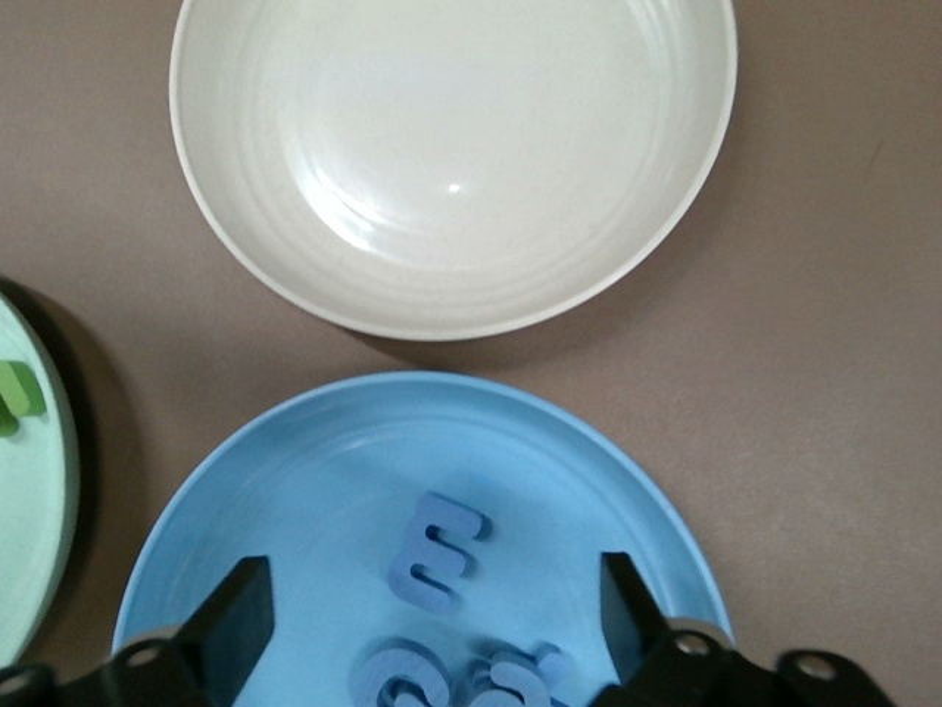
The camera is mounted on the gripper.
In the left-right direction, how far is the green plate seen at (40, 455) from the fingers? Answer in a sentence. It's 14.9 cm left.
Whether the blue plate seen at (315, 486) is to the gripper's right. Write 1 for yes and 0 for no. 0
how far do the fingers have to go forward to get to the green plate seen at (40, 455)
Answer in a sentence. It's 4.9 cm.
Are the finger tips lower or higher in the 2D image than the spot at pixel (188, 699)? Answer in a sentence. In the 2D image, the finger tips appear higher than the spot at pixel (188, 699).
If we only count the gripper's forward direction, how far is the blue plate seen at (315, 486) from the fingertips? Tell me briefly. Close to 4.0 cm.
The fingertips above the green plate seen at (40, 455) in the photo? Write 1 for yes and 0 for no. 0.
